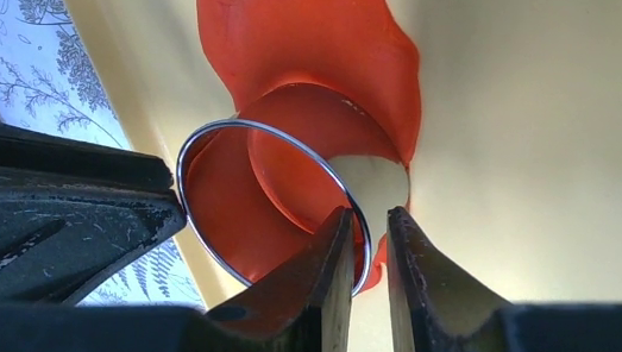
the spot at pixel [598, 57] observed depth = 4.8 in
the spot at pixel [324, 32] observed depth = 6.4 in
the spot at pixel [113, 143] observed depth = 10.8 in
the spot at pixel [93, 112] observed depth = 10.6 in
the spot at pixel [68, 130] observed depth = 11.5 in
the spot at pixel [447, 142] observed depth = 6.3 in
